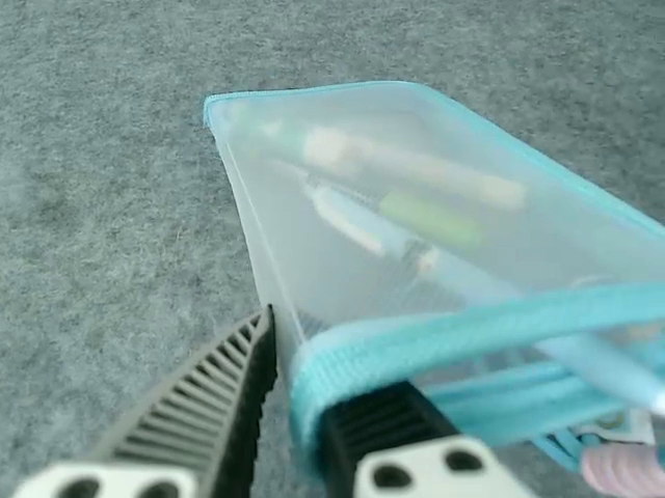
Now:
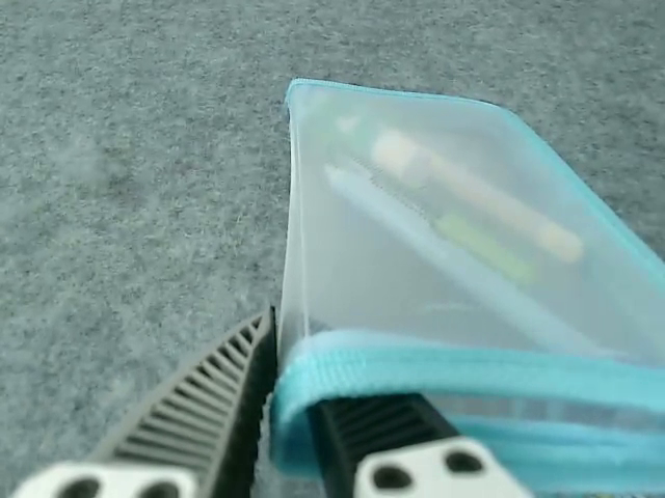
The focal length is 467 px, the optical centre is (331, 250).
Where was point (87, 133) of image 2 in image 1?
[17, 160]
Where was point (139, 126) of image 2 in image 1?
[71, 148]
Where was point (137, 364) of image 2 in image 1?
[78, 394]
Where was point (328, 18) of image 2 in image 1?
[261, 25]
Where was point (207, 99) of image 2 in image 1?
[141, 115]
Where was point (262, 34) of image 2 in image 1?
[194, 46]
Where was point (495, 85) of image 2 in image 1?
[428, 79]
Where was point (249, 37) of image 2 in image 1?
[181, 50]
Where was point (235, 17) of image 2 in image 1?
[166, 31]
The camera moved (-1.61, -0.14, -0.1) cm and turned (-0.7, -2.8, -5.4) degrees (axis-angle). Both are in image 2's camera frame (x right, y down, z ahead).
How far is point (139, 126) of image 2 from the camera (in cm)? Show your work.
Match in image 1: (71, 148)
Lens distortion: small
Without the rotation = (71, 148) rotated by (0.7, 2.8, 5.4) degrees = (110, 122)
Shift in x = 110 − 139 = -29 px
Pixels from centre = 110 − 331 = -221 px
Depth = (focal length × move right − pixels from centre × move ahead) / shift = (467 × (-1.61) − (-221) × (-0.1)) / (-29) = (-751.87 − 22.1) / (-29) = -773.97 / (-29) = 26.7 cm
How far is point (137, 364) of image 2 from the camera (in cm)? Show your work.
Match in image 1: (78, 394)
Lens distortion: small
Without the rotation = (78, 394) rotated by (0.7, 2.8, 5.4) degrees = (96, 362)
Shift in x = 96 − 137 = -41 px
Pixels from centre = 96 − 331 = -235 px
Depth = (focal length × move right − pixels from centre × move ahead) / shift = (467 × (-1.61) − (-235) × (-0.1)) / (-41) = (-751.87 − 23.5) / (-41) = -775.37 / (-41) = 18.9 cm
